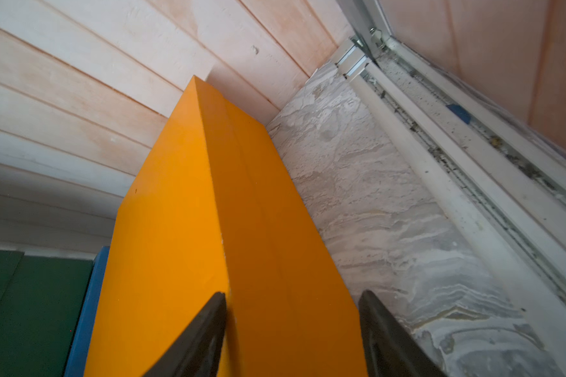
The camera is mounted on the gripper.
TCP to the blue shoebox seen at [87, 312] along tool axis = 13 centimetres
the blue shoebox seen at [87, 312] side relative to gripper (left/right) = left
